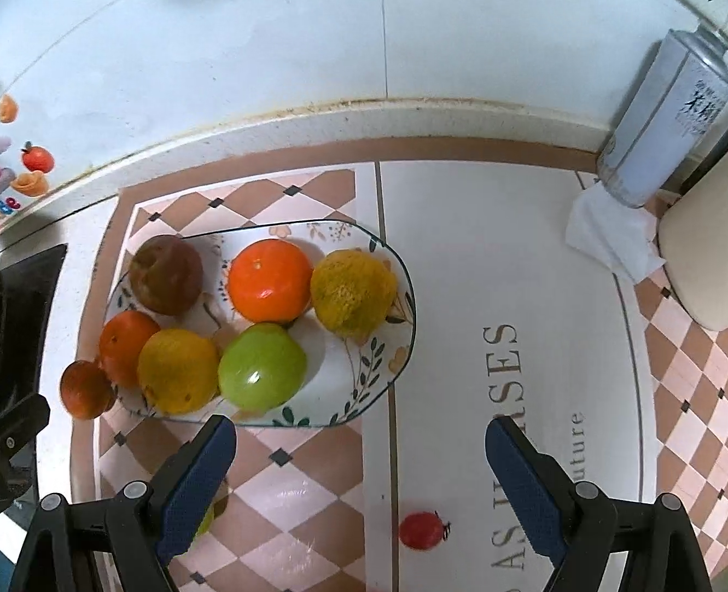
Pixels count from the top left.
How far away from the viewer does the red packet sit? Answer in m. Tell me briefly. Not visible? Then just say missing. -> missing
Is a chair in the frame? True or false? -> false
How far off is the surface at x=634, y=189 from whoever took this picture? Answer in m. Answer in a sentence. -> The camera is separated from the surface at x=634, y=189 by 0.268 metres.
Estimate how far from the lens the surface at x=207, y=215 is. Answer in m. Answer in a sentence. -> In camera coordinates, the surface at x=207, y=215 has a depth of 0.317 metres.
